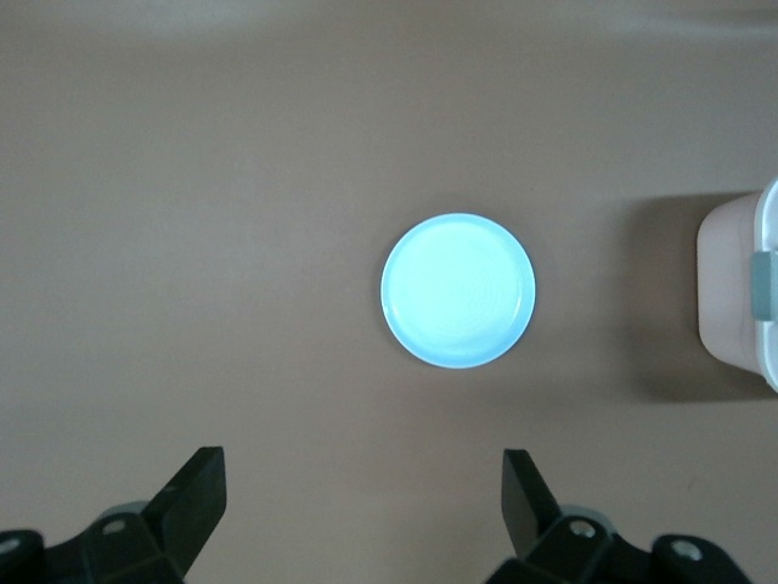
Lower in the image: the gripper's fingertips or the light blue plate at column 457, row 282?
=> the gripper's fingertips
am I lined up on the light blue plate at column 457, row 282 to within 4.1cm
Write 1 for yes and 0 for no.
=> 0
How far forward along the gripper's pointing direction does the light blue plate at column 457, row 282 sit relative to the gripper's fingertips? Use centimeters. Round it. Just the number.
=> 42
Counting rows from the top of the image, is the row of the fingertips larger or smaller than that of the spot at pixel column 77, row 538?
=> smaller
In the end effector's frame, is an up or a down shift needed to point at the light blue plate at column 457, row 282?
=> up
